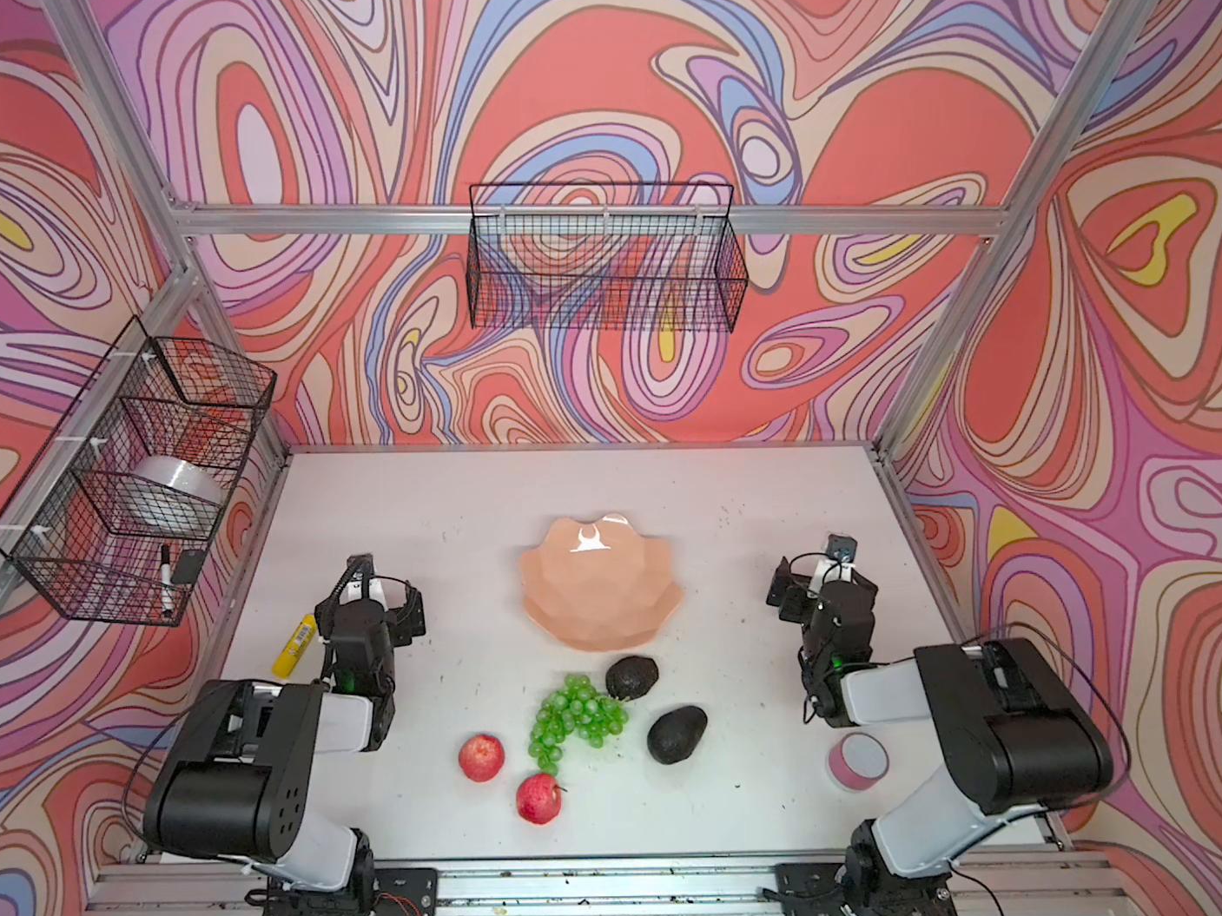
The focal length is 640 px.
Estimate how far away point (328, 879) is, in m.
0.611
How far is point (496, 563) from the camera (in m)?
1.056
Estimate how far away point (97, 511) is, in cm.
72.9
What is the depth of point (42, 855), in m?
0.688
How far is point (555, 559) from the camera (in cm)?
103.1
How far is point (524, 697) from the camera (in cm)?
91.5
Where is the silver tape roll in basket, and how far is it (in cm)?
(160, 484), 70.1 cm
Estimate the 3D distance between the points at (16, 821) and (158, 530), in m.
0.323
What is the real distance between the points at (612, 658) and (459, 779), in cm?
26.6
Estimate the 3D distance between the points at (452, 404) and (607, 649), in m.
0.564
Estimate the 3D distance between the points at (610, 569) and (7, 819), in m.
0.785
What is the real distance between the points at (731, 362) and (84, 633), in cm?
104.7
